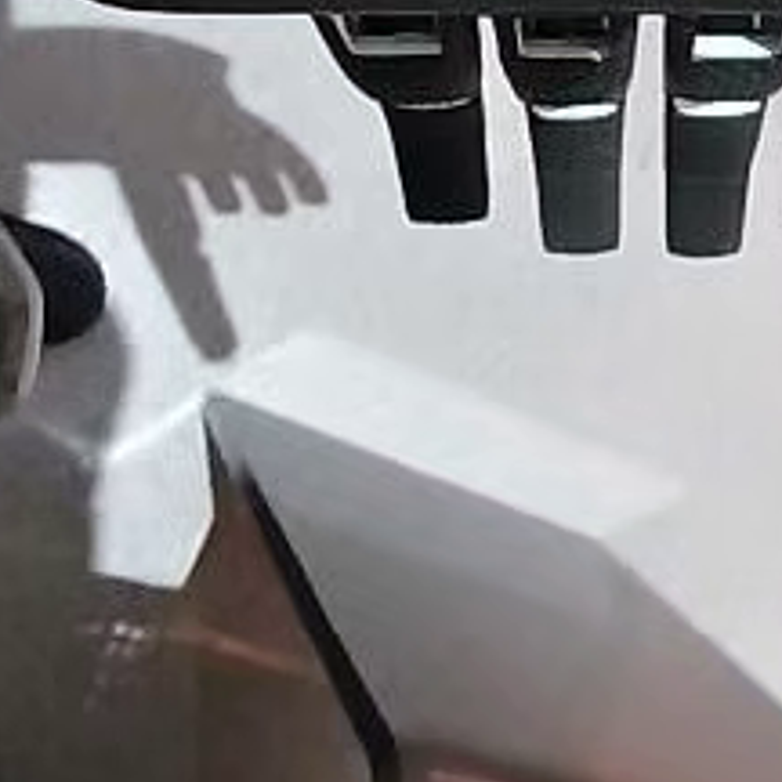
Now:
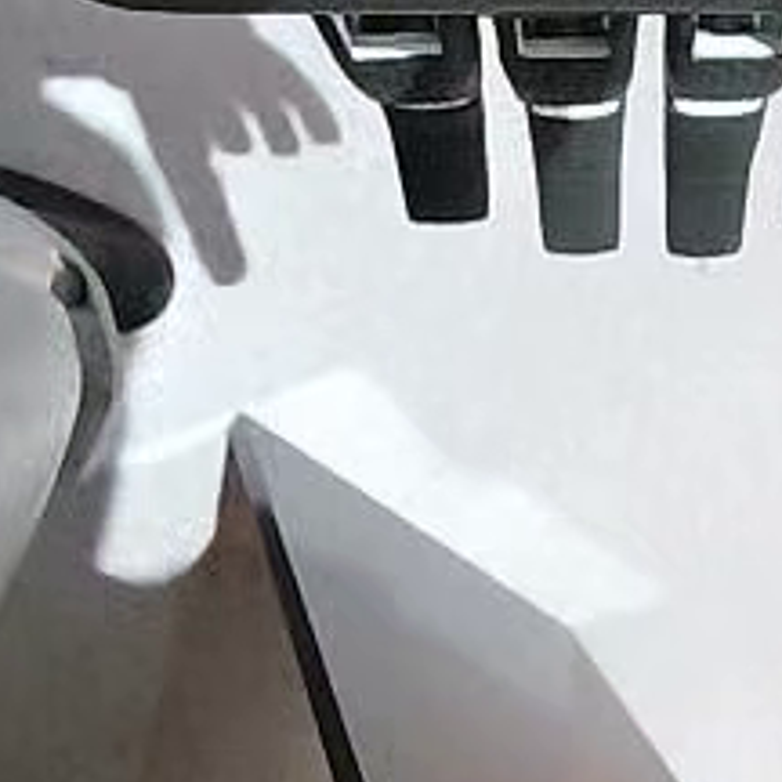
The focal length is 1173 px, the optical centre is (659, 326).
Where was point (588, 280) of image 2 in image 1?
hidden
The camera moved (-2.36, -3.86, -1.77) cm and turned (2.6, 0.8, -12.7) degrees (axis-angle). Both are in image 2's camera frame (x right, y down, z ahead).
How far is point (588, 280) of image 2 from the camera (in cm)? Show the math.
Same point in image 1: hidden, so can't triangulate
Estimated depth ≈ 76.4 cm
